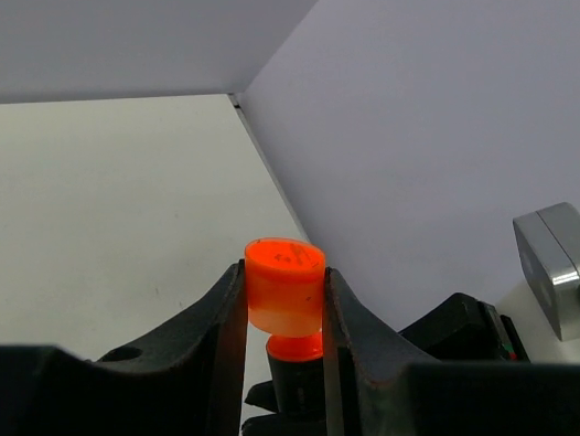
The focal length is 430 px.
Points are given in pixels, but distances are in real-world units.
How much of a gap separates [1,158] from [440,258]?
62.0 cm

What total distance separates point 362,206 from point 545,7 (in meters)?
0.383

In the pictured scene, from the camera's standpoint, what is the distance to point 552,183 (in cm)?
54.2

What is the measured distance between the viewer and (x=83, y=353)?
492 mm

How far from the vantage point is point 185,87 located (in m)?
0.756

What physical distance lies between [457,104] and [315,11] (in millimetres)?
291

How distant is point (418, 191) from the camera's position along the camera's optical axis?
67.2 cm

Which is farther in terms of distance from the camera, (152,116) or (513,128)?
(152,116)

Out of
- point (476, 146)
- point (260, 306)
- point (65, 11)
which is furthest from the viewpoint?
point (476, 146)

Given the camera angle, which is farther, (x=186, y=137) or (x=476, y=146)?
(x=186, y=137)

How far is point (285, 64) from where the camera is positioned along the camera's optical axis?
0.790 metres

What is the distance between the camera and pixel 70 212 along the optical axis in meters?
0.554

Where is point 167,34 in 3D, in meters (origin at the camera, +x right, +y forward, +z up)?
(-0.172, 0.613, 0.257)

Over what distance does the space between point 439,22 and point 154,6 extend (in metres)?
0.380

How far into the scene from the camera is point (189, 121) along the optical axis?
2.427 feet

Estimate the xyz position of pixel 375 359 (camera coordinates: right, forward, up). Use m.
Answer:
(0.015, 0.072, -0.024)

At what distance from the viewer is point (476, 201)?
61.4cm

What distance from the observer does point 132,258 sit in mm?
576

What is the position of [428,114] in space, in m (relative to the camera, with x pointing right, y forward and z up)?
(0.205, 0.632, 0.153)

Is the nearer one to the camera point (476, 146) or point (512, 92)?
point (512, 92)

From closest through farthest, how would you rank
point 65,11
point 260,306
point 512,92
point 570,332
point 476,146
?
1. point 260,306
2. point 570,332
3. point 65,11
4. point 512,92
5. point 476,146

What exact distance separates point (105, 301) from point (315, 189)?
0.421 meters

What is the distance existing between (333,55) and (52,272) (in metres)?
0.525
